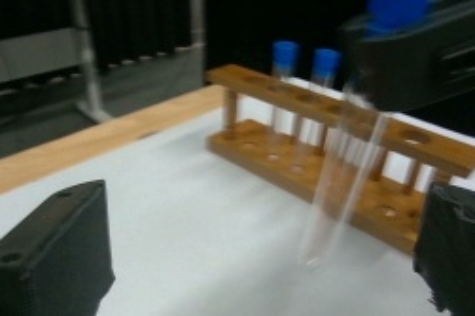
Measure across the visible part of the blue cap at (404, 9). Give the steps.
True span ~ 1.6 cm
Edge pixels: (370, 2), (426, 14)
Span in pixels = sqrt((426 - 370)**2 + (14 - 2)**2) = 57 px
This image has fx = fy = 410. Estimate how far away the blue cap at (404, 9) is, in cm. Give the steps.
Depth = focal length * true span / span in pixels = 410 * 1.6 / 57 = 11.5 cm
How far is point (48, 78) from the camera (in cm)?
210.1
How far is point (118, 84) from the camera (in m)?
2.204
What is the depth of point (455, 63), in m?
0.115
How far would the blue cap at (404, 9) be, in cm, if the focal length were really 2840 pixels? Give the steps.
Depth = focal length * true span / span in pixels = 2840 * 1.6 / 57 = 79.7 cm
